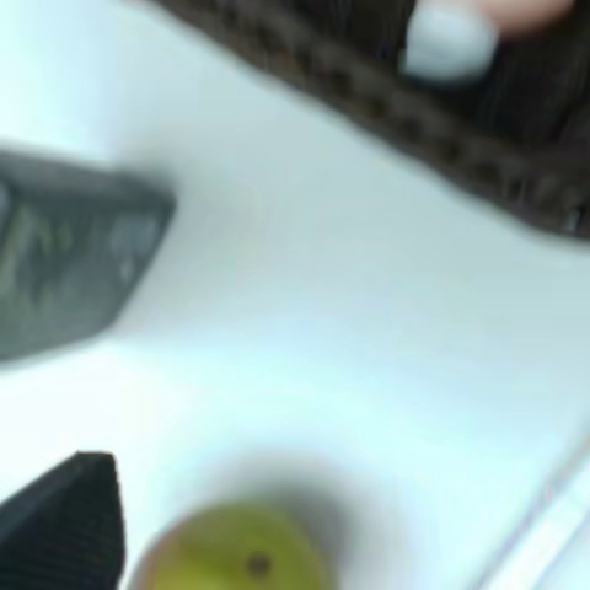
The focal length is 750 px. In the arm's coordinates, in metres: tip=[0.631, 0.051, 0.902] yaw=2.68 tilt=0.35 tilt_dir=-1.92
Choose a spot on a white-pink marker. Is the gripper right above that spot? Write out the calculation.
White-pink marker: pixel (520, 566)
Going straight down, the gripper lands at: (407, 356)
Error right in the image: about 0.041 m
Error up in the image: about -0.074 m
Image right, in the arm's axes = (cos(yaw), sin(yaw)) = (cos(2.68), sin(2.68)) = (-0.895, 0.445)
Image up, in the arm's axes = (-sin(yaw), cos(yaw)) = (-0.445, -0.895)
Move = error right * image right + error up * image up = 0.041 * (-0.895, 0.445) + (-0.074) * (-0.445, -0.895) = (-0.004, 0.084) m
Goal = tip + move = (0.631, 0.051) + (-0.004, 0.084) = (0.627, 0.135) m
Distance to move = sqrt((-0.004)^2 + 0.084^2) = 0.084 m
Lined up (within 0.02 m)? 0.084 >= 0.02, so no
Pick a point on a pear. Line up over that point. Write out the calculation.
Pear: pixel (234, 546)
Going straight down, the gripper lands at: (407, 356)
Error right in the image: about -0.055 m
Error up in the image: about -0.055 m
Image right, in the arm's axes = (cos(yaw), sin(yaw)) = (cos(2.68), sin(2.68)) = (-0.895, 0.445)
Image up, in the arm's axes = (-sin(yaw), cos(yaw)) = (-0.445, -0.895)
Move = error right * image right + error up * image up = -0.055 * (-0.895, 0.445) + (-0.055) * (-0.445, -0.895) = (0.074, 0.025) m
Goal = tip + move = (0.631, 0.051) + (0.074, 0.025) = (0.705, 0.076) m
Distance to move = sqrt(0.074^2 + 0.025^2) = 0.078 m
Lined up to begin with (within 0.02 m)? 0.078 >= 0.02, so no
